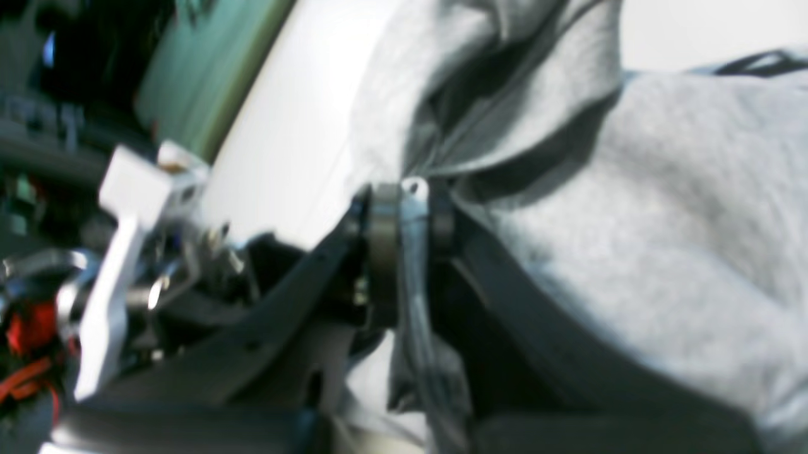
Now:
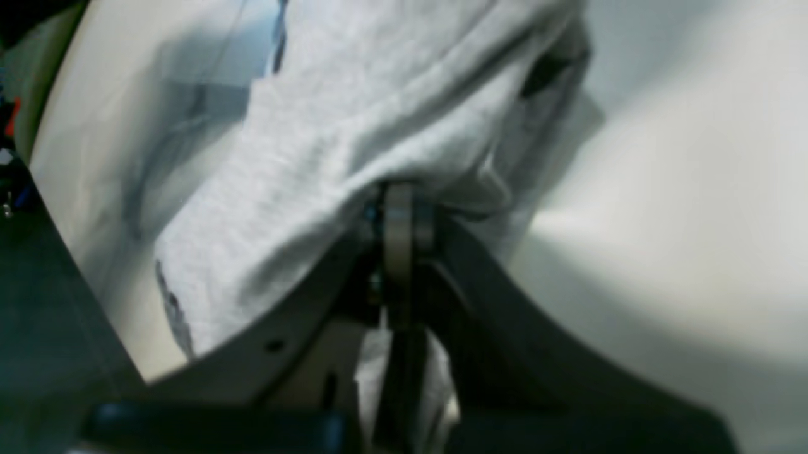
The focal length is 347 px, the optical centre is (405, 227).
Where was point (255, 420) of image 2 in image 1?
on the gripper
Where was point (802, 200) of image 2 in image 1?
out of view
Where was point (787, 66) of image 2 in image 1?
out of view
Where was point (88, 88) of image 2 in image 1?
[258, 114]
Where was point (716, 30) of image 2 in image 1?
out of view
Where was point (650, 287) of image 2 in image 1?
out of view
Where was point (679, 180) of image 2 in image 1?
out of view
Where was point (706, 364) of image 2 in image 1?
out of view
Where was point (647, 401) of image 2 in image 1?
on the gripper
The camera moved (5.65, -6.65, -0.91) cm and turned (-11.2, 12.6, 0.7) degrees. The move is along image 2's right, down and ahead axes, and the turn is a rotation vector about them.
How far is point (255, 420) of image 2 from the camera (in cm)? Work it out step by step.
In image 1: it moves with the camera, so can't triangulate
Depth by eye ≈ 3.8 cm
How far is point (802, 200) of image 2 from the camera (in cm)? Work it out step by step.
In image 1: out of view, so can't triangulate
Depth by eye ≈ 11.6 cm
